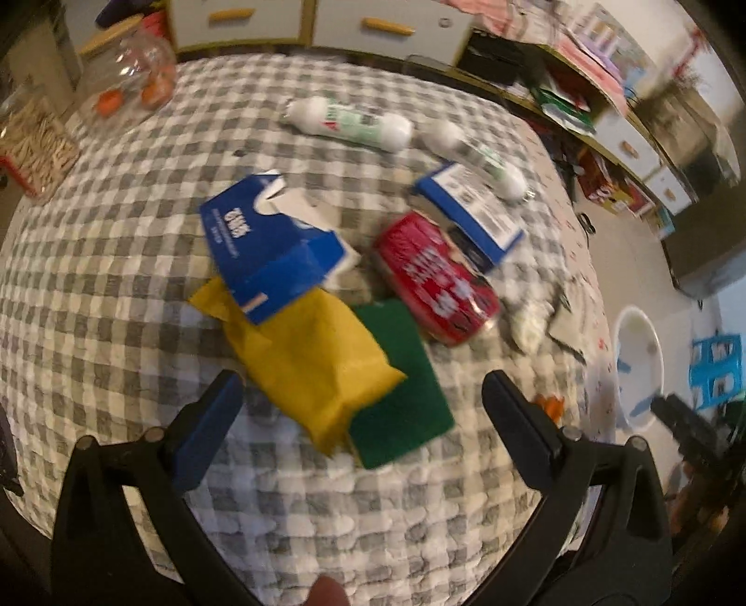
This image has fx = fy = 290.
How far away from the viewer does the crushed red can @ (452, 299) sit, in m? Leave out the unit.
0.156
